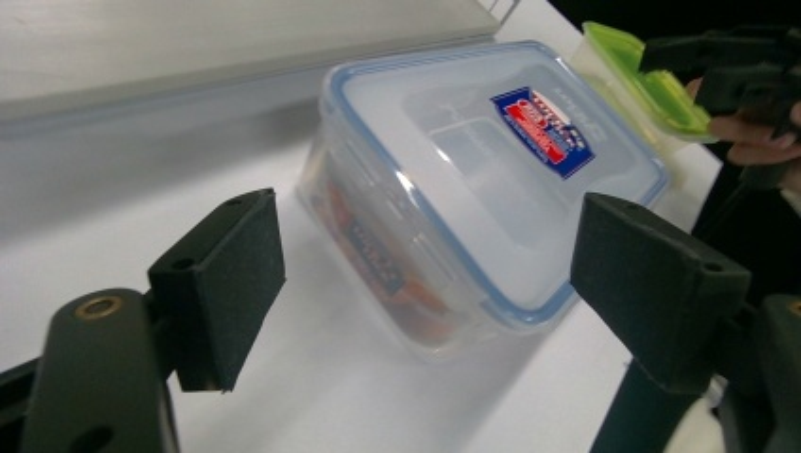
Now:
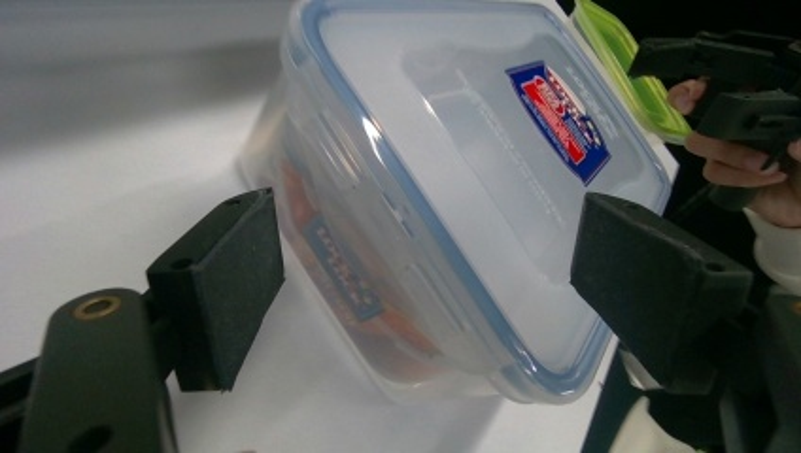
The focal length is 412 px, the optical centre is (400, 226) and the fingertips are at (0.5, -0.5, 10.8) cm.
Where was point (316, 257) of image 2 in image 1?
[355, 250]
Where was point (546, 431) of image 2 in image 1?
[577, 372]
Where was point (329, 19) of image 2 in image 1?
[350, 81]
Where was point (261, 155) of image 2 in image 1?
[313, 180]
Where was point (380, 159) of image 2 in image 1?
[387, 170]
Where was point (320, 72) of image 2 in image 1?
[344, 118]
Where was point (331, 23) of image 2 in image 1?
[351, 84]
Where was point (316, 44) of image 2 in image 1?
[340, 99]
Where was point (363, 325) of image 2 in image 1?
[393, 298]
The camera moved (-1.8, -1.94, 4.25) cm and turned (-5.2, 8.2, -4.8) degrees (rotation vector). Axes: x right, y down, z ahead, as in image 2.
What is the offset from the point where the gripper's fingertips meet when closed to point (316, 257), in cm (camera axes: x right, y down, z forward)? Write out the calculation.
Match in image 1: (355, 250)
Lens distortion: small
Without the rotation = (355, 250) rotated by (5.2, -8.2, 4.8) degrees = (294, 206)
Disparity in y = 206 - 257 = -51 px
Pixels from centre = 206 - 226 = -20 px
Depth = (focal length · move down - pixels from centre · move ahead) / disparity = (412 · (-1.94) - (-20) · 4.25) / (-51) = (-799.28 - (-85)) / (-51) = -714.28 / (-51) = 14.0 cm
Right of the camera = (x - centre x) · depth / focal length = (316 - 400) · 14.0 / 412 = -2.9 cm
Down from the camera = (y - centre y) · depth / focal length = (257 - 226) · 14.0 / 412 = 1.1 cm
Offset = (right, down, depth) - fingertips = (-2.9, 1.1, 14.0) - (0.5, -0.5, 10.8) = (-3.4, 1.6, 3.2) cm
If I closed now, would that point be between the fingertips? no
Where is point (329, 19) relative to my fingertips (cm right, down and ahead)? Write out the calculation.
Match in image 1: (350, 81)
Lens distortion: small
Without the rotation = (350, 81) rotated by (5.2, -8.2, 4.8) degrees = (301, 26)
Disparity in x = 301 - 329 = -28 px
Pixels from centre = 301 - 400 = -99 px
Depth = (focal length · move right - pixels from centre · move ahead) / disparity = (412 · (-1.8) - (-99) · 4.25) / (-28) = (-741.6 - (-420.75)) / (-28) = -320.85 / (-28) = 11.5 cm
Right of the camera = (x - centre x) · depth / focal length = (329 - 400) · 11.5 / 412 = -2.0 cm
Down from the camera = (y - centre y) · depth / focal length = (19 - 226) · 11.5 / 412 = -5.8 cm
Offset = (right, down, depth) - fingertips = (-2.0, -5.8, 11.5) - (0.5, -0.5, 10.8) = (-2.5, -5.3, 0.7) cm
If I closed now, would that point be between the fingertips? no
